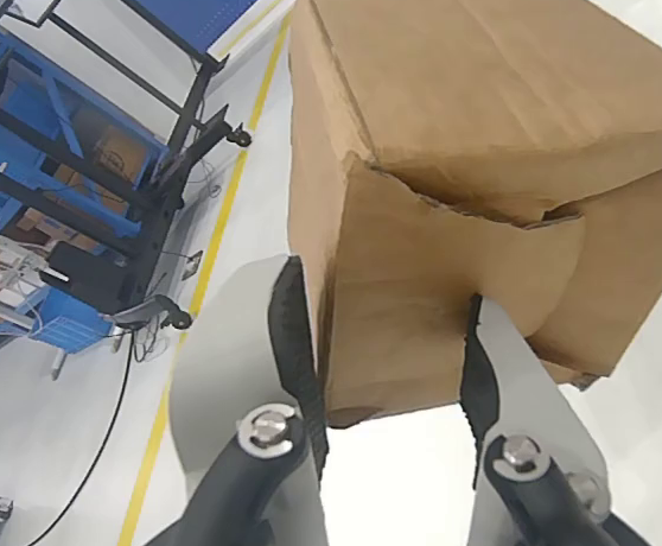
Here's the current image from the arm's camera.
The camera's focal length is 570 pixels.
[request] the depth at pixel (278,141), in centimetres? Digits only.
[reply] 250
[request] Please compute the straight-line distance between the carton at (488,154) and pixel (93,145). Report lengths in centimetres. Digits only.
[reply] 323
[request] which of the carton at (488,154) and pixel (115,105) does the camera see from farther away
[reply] pixel (115,105)
